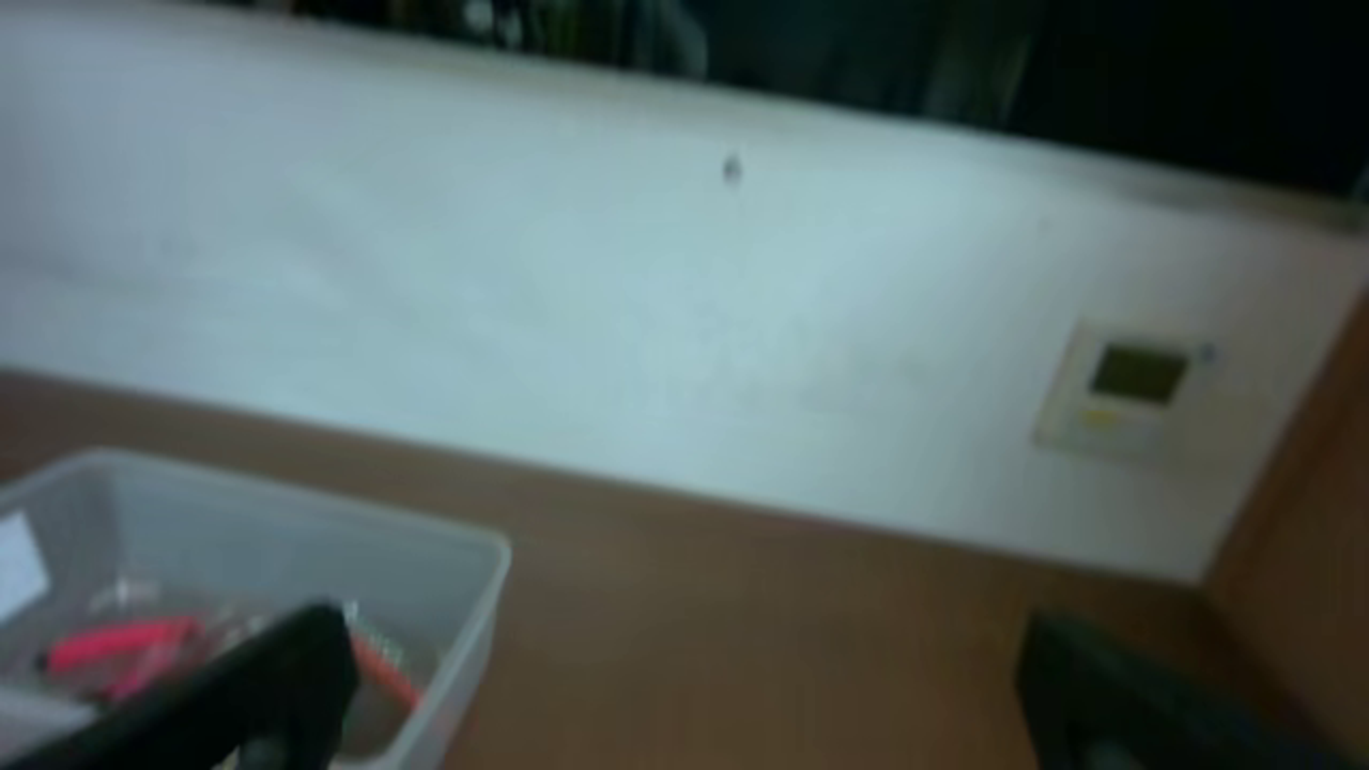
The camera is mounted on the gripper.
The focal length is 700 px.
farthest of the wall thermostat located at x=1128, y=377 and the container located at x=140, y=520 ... The wall thermostat
